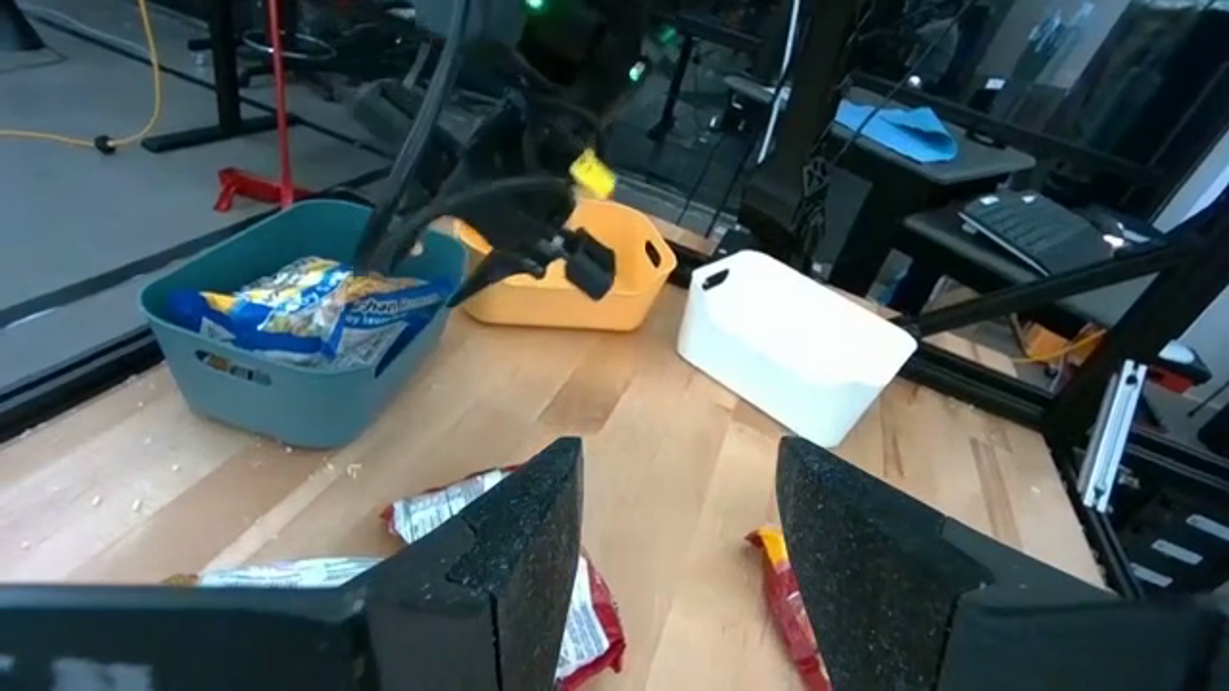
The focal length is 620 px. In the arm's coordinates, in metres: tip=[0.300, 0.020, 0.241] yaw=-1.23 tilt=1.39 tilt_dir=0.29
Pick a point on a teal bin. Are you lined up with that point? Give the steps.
Teal bin: pixel (252, 375)
Where the gripper would land if lowered straight down: below the image
Gap right in the image ≈ -0.184 m
Gap up in the image ≈ 0.224 m
Image right, in the arm's axes = (cos(yaw), sin(yaw)) = (cos(-1.23), sin(-1.23)) = (0.334, -0.942)
Image up, in the arm's axes = (-sin(yaw), cos(yaw)) = (0.942, 0.334)
Move = gap right * image right + gap up * image up = -0.184 * (0.334, -0.942) + 0.224 * (0.942, 0.334) = (0.150, 0.248) m
Target = tip + move = (0.300, 0.020) + (0.150, 0.248) = (0.450, 0.268) m
Distance to move = sqrt(0.150^2 + 0.248^2) = 0.290 m
Lined up (within 0.02 m)? 0.290 >= 0.02, so no
